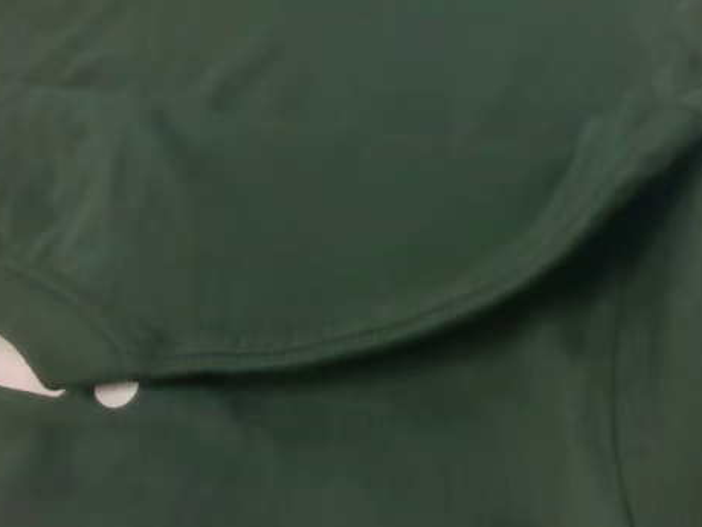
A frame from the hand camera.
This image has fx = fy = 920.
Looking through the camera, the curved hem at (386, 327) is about 26.8 cm away.
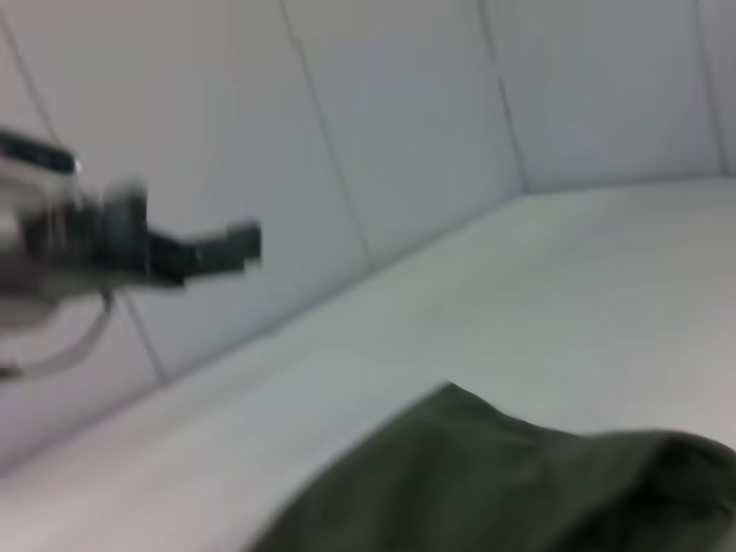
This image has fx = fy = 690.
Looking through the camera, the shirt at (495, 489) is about 50.3 cm away.
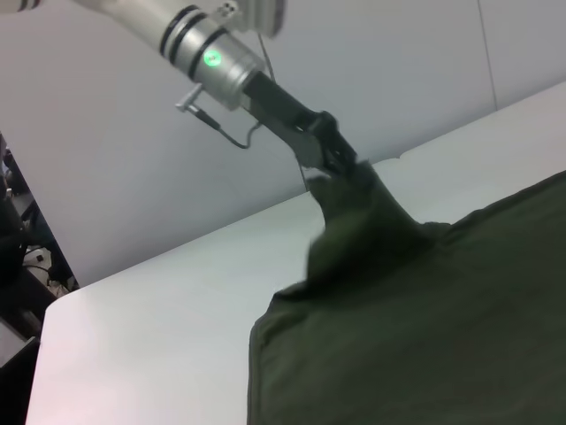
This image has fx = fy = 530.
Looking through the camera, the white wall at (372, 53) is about 94.7 cm away.
